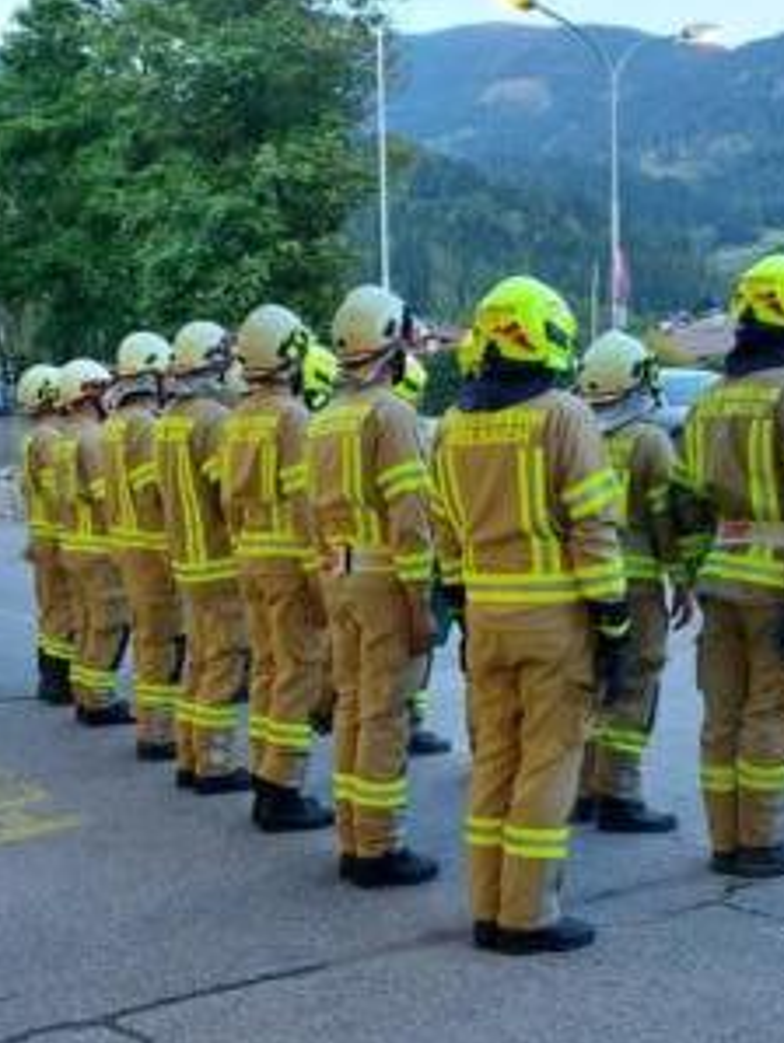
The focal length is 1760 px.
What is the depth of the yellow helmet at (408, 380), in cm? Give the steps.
Edges: (421, 359), (404, 400)
Physical size ≈ 20.5 cm
Apparent size = sqrt((421 - 404)^2 + (400 - 359)^2) = 44 px
Depth = focal length * physical size / apparent size = 1760 * 20.5 / 44 = 820.0 cm
